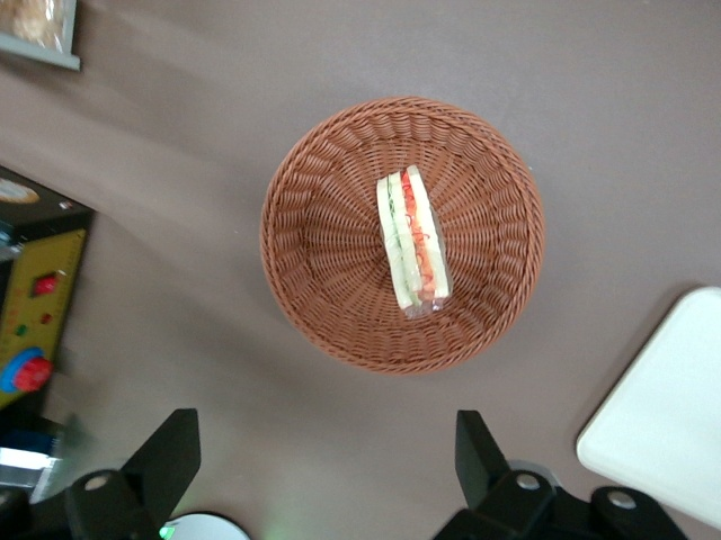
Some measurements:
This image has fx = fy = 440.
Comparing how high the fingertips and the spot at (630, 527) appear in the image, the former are higher.
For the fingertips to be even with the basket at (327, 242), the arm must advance 35 cm.
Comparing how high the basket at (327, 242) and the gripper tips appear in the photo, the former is higher.
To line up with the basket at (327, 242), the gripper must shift left.
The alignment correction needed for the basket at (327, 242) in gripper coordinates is 3 cm left and 3 cm up.
